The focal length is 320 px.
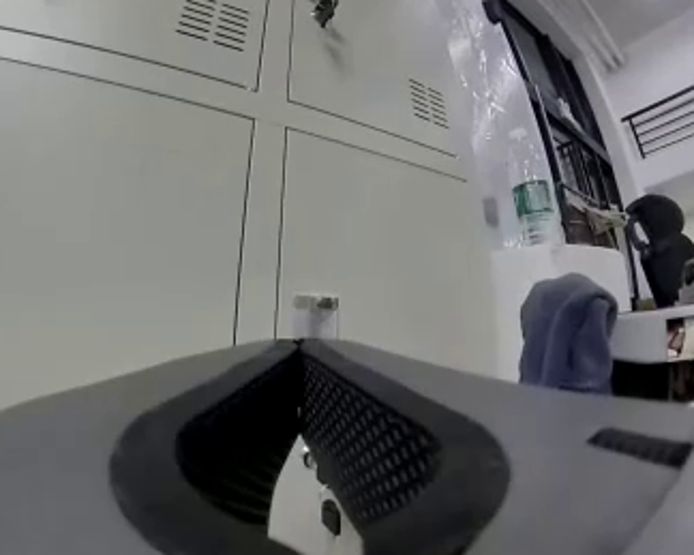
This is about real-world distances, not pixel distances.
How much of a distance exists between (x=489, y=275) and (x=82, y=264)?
43.1 centimetres

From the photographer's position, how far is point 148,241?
0.657 feet

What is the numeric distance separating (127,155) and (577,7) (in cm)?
569.5

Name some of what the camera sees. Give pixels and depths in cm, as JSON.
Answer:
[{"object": "doors", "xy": [82, 249], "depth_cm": 17.4}]

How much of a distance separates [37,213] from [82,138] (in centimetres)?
6.3

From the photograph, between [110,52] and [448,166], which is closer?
[110,52]

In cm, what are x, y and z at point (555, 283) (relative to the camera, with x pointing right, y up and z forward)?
(13.9, -1.1, 20.8)

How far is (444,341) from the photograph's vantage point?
361mm

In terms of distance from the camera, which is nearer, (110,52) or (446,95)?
(110,52)

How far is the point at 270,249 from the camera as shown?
25.3 centimetres

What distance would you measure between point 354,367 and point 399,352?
23.1 centimetres

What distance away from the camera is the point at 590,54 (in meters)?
3.692

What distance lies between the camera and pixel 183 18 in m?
0.207

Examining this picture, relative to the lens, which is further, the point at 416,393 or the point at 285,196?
the point at 285,196

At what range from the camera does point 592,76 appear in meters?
3.711

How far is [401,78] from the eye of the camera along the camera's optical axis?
367 millimetres

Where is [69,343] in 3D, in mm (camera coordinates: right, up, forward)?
(-172, -55, 170)

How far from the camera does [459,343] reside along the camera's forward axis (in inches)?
14.77
